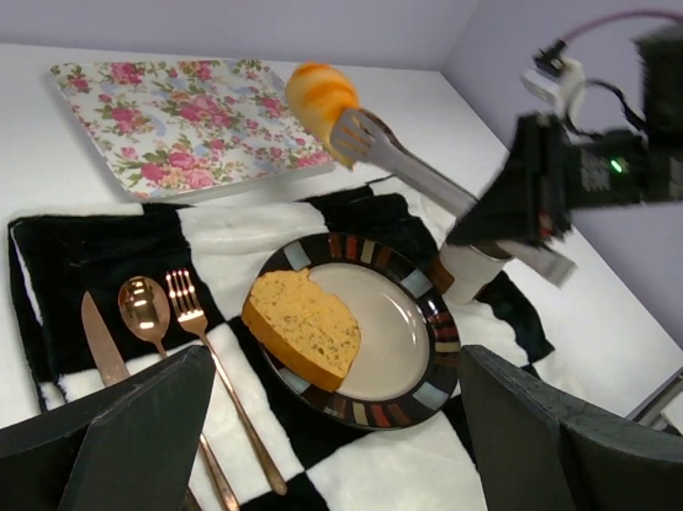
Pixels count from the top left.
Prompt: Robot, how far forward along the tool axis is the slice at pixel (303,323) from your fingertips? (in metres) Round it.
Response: The slice at pixel (303,323): 0.17 metres.

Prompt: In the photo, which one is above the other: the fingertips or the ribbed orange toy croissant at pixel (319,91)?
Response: The ribbed orange toy croissant at pixel (319,91) appears above the fingertips in the photo.

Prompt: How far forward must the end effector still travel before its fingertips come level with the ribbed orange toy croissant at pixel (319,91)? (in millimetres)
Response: 397 millimetres from the fingertips.

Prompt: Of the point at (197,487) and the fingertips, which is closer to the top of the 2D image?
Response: The fingertips are nearer the top of the 2D image than the point at (197,487).

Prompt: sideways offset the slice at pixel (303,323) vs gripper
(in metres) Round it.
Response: From here, 0.04 metres left.

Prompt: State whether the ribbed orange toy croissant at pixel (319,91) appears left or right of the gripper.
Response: Left, that's it.

